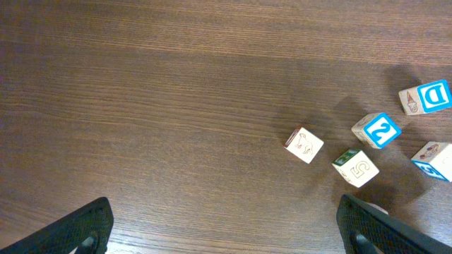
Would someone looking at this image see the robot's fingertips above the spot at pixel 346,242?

Yes.

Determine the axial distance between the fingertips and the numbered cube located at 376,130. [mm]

The numbered cube located at 376,130: 153 millimeters.

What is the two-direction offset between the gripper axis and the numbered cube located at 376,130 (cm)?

You'd move 16.5 centimeters right and 4.0 centimeters down.

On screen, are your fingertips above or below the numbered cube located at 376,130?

The fingertips appear below the numbered cube located at 376,130 in the photo.

